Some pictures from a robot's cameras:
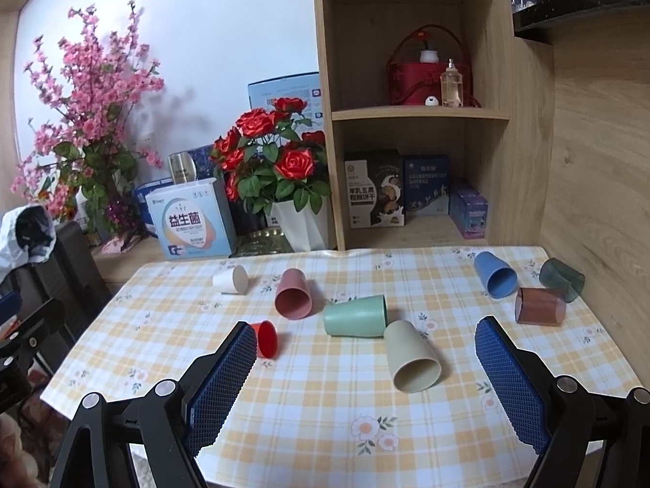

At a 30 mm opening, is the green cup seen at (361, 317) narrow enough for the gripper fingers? no
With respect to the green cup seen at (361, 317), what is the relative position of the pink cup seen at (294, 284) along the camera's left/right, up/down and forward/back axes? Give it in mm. left: 127 mm, up: 45 mm, forward: 67 mm
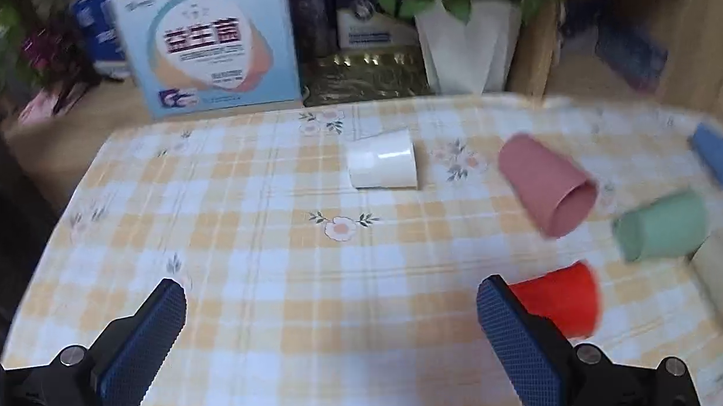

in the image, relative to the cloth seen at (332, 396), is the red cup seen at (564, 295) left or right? right
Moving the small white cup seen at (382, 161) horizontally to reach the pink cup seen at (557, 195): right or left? right
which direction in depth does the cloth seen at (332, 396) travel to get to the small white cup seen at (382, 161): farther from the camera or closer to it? farther
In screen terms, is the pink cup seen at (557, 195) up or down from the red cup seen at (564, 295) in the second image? up
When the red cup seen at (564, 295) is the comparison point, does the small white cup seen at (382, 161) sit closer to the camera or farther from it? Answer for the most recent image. farther
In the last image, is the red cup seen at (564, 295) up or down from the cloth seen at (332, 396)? up
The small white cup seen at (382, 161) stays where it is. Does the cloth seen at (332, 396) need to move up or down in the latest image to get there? up
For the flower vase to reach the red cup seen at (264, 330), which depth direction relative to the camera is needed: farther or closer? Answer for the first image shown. closer
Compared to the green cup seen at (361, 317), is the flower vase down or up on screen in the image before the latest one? up
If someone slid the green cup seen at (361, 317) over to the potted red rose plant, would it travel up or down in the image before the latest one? up
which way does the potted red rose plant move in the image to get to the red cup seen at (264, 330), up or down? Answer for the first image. down
